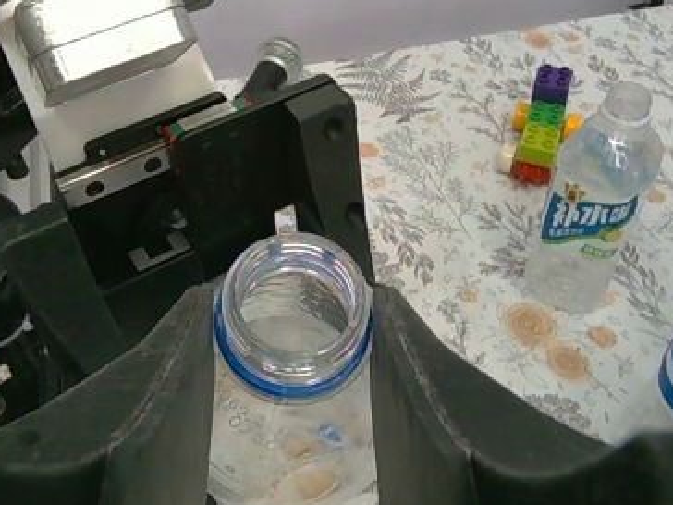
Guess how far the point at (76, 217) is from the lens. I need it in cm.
It's roughly 22.7cm from the lens.
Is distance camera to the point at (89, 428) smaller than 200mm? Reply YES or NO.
YES
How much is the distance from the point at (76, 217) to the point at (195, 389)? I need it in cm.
13.9cm or so.
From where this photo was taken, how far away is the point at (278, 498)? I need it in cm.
The point at (278, 498) sits about 18.8cm away.
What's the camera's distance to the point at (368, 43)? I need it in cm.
Looks like 86.3cm.
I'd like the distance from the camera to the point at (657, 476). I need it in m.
Close to 0.036m.
